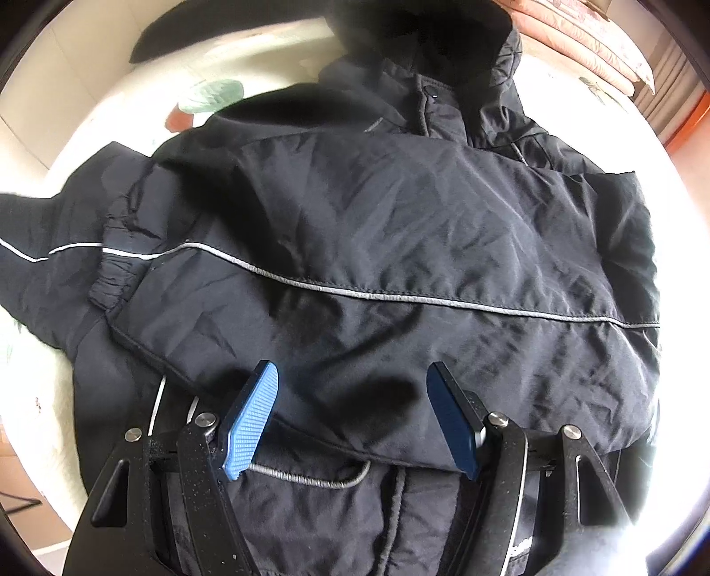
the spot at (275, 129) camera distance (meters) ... 0.174
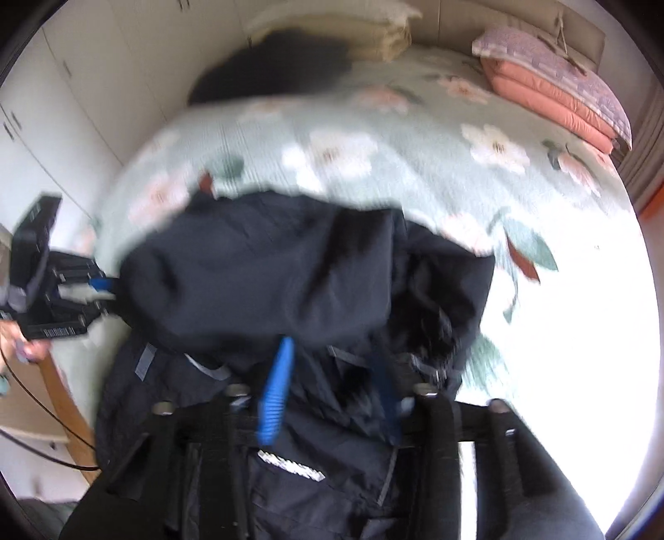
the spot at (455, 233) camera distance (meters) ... 0.343
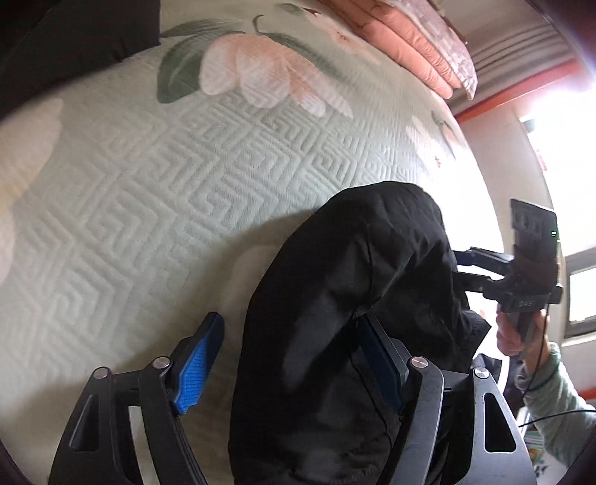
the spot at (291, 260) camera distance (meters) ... 0.115
